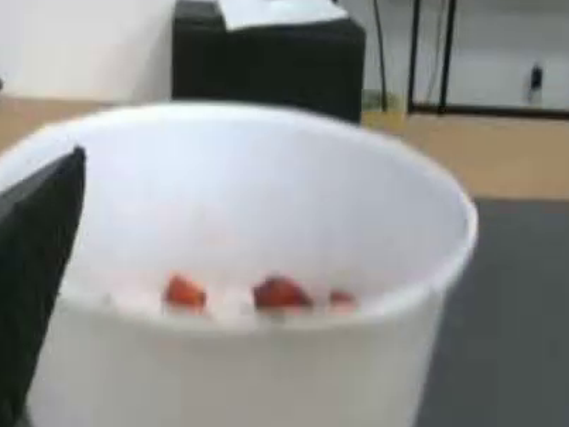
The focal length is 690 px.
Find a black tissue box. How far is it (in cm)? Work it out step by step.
Location: (281, 65)
Endpoints: (172, 48), (362, 72)
Span in the image = √((362 − 172)² + (72 − 48)²) = 192 px
Actual span ≈ 20.0 cm
Distance = focal length × actual span / span in the image = 690 × 20.0 / 192 = 71.9 cm
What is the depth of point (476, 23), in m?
3.072
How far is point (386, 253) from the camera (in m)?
0.386
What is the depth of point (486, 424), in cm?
37.9
